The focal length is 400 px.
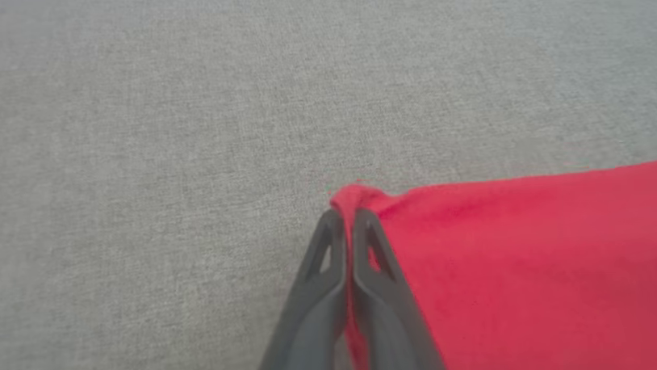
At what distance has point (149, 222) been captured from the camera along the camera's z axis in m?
0.148

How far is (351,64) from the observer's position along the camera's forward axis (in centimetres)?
20.0

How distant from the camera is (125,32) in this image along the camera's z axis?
0.204m

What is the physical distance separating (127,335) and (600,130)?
215mm

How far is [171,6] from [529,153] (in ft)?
0.665

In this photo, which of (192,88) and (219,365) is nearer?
(219,365)

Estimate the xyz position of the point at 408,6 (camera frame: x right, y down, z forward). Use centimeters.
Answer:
(4.8, -10.8, 23.2)

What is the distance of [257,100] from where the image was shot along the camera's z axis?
0.182 metres

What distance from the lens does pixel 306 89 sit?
18.8 centimetres

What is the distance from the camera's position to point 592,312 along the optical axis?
0.434 feet

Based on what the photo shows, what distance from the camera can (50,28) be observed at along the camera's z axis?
0.670 ft

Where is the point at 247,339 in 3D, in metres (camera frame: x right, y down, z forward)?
(-0.025, 0.049, 0.130)

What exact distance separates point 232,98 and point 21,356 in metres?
0.119

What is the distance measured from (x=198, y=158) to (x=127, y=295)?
0.056 metres

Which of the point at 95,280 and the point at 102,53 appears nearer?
the point at 95,280

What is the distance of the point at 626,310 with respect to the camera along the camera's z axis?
5.24 inches

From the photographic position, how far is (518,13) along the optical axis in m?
0.236

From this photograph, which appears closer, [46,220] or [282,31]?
[46,220]

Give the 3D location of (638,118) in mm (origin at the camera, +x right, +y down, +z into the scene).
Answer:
(158, -34, 189)

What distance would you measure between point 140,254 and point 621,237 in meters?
0.178

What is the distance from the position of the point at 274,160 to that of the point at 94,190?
6.8 centimetres
